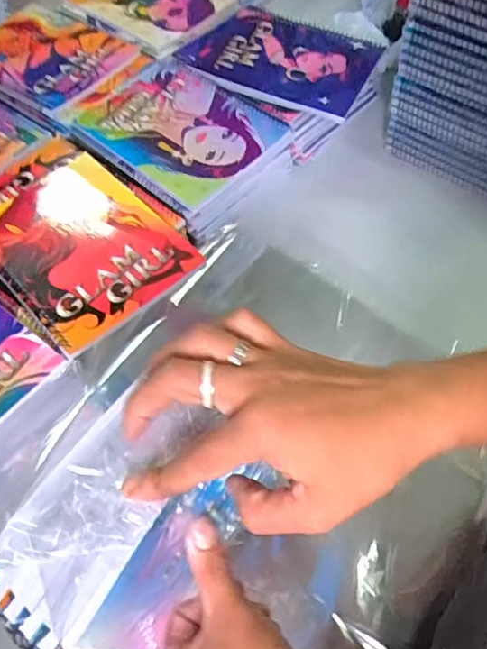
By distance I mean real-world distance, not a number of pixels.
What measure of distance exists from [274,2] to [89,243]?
1.860 feet

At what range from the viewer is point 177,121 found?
0.595 meters

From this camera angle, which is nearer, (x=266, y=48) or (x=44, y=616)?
(x=44, y=616)

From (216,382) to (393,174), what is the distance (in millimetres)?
486

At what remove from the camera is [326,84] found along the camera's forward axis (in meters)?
0.608

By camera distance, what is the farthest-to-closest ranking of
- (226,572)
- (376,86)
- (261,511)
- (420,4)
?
(376,86) → (420,4) → (226,572) → (261,511)

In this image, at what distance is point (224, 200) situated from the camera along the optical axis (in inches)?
21.89

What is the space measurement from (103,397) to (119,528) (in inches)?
11.22

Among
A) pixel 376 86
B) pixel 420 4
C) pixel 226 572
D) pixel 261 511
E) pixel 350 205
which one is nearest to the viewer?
pixel 261 511

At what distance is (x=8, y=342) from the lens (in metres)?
0.461

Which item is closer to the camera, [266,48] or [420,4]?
[420,4]

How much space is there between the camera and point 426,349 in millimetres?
511

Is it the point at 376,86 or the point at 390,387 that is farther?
the point at 376,86

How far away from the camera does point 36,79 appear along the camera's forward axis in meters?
0.648

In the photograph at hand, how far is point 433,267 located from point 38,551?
456mm

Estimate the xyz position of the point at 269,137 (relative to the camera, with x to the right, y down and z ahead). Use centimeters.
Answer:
(2.8, -19.9, 57.1)

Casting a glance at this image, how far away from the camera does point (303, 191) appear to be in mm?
608

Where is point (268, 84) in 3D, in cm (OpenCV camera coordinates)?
(2.9, -27.8, 62.0)

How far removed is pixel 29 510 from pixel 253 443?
119 millimetres

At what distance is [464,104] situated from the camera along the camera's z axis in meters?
0.535

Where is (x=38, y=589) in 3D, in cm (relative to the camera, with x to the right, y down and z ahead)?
(-9.1, 11.8, 24.9)

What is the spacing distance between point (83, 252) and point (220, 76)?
0.281 metres

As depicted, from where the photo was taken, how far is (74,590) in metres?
0.248
